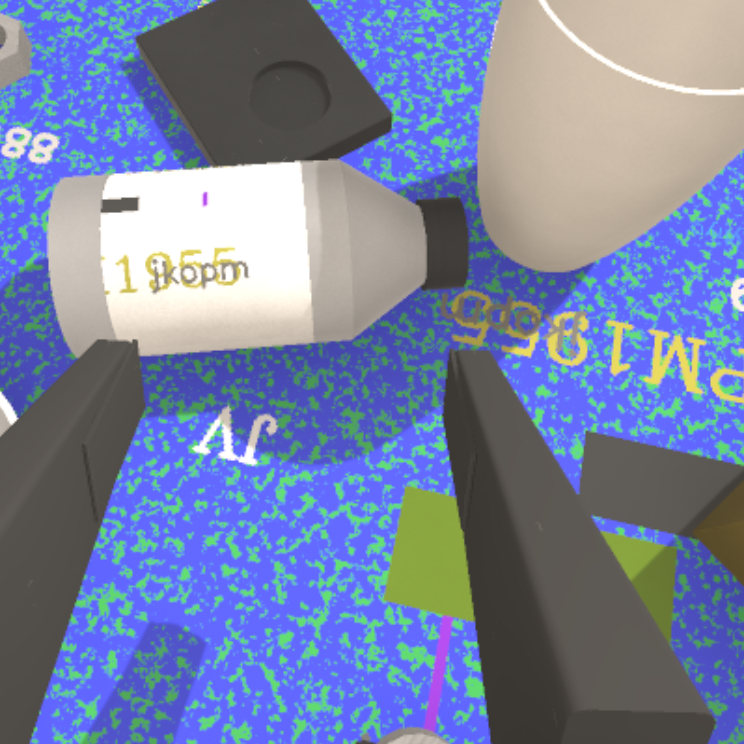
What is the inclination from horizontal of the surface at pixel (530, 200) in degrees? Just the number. 84
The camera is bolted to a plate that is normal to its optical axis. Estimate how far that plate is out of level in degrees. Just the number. 17
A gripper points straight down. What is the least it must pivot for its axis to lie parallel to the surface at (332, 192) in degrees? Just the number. 79
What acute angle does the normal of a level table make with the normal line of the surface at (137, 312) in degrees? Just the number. 53
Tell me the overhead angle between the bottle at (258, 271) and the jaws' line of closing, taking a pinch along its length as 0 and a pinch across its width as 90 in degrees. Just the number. 7
